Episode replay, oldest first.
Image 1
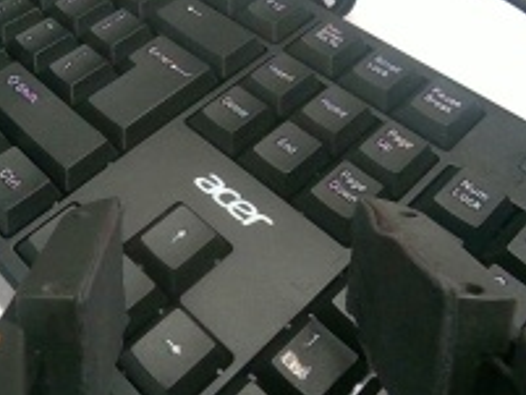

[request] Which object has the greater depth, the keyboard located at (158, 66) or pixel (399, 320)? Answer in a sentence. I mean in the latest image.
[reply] Ranking the keyboard located at (158, 66) and pixel (399, 320) by depth, the farther comes out as the keyboard located at (158, 66).
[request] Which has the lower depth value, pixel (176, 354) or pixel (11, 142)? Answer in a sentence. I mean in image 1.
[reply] Looking at pixel (176, 354) and pixel (11, 142), what sits nearer the lens is pixel (176, 354).
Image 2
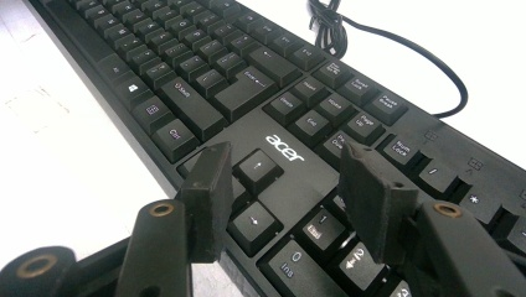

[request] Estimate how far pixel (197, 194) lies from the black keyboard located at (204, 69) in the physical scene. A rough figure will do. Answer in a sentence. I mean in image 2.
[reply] As the crow flies, the black keyboard located at (204, 69) to pixel (197, 194) is 12cm.
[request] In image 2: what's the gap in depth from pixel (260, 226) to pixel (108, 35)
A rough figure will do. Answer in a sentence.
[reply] The camera's distance to pixel (108, 35) is greater than its distance to pixel (260, 226) by 8cm.
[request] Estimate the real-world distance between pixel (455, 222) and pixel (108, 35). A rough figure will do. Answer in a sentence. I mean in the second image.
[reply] The direct distance between pixel (455, 222) and pixel (108, 35) works out to 23cm.
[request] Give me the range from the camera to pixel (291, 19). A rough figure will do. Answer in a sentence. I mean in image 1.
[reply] From the look of it, pixel (291, 19) is 18cm from the camera.
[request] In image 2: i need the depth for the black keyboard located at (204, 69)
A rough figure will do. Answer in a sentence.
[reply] The black keyboard located at (204, 69) is at a depth of 17cm.
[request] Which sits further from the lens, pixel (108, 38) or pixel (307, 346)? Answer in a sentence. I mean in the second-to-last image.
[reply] Of pixel (307, 346) and pixel (108, 38), the more distant from the viewpoint is pixel (108, 38).
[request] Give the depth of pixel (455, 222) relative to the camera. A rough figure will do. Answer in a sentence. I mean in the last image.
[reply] The z-distance from the camera to pixel (455, 222) is 6cm.
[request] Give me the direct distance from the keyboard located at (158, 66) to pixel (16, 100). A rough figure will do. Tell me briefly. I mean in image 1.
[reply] Straight-line distance, the keyboard located at (158, 66) to pixel (16, 100): 4cm.
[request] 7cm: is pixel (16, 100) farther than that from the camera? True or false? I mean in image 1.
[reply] True.
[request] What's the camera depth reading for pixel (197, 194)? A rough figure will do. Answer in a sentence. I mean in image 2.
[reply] From the lens, pixel (197, 194) is about 7cm away.
